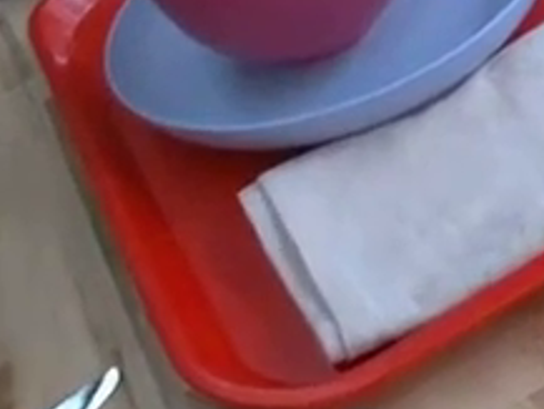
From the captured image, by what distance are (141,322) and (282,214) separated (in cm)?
8.1

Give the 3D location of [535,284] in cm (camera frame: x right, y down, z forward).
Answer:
(9.2, 2.8, 27.3)

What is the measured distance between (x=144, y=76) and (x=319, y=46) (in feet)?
0.363

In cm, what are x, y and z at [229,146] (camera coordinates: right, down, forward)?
(-1.8, -2.6, 39.2)

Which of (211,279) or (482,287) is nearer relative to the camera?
(482,287)

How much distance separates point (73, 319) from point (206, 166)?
101 millimetres

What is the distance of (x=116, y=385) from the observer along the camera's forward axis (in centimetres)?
34.8

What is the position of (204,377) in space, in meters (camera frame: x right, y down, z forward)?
(-0.024, 0.064, 0.303)

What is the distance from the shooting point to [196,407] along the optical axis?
0.323 m

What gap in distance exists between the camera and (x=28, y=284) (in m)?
0.422

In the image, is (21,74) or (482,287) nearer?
(482,287)

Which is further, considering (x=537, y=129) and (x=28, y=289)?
(x=28, y=289)

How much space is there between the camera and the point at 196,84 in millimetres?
461

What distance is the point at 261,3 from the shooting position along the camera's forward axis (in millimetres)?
374

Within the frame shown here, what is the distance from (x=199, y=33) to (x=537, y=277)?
208 mm

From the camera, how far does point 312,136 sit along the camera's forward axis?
372mm

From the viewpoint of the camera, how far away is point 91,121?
478mm

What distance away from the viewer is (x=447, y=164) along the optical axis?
346 mm

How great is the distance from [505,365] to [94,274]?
212 millimetres

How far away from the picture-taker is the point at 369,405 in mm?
290

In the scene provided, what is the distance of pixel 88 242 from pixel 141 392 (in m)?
0.111

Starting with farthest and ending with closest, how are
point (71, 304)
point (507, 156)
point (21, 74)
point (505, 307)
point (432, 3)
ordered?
point (21, 74) > point (432, 3) > point (71, 304) > point (507, 156) > point (505, 307)

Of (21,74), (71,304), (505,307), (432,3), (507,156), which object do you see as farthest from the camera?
(21,74)
